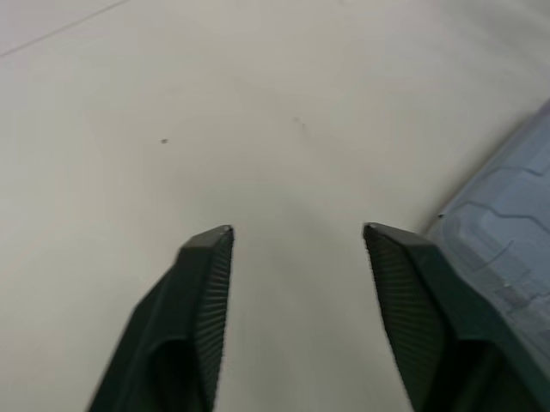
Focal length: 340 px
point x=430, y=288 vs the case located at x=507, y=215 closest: Point x=430, y=288
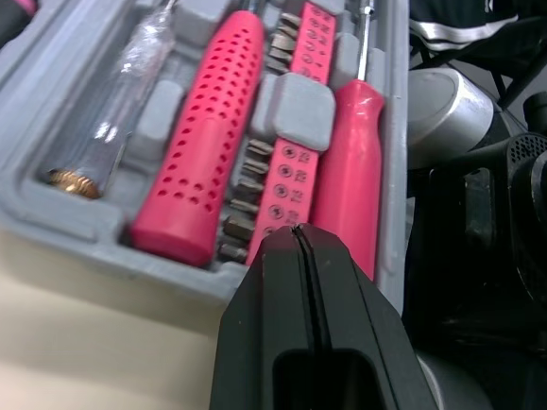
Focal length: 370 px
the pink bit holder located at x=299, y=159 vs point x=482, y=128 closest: The pink bit holder located at x=299, y=159
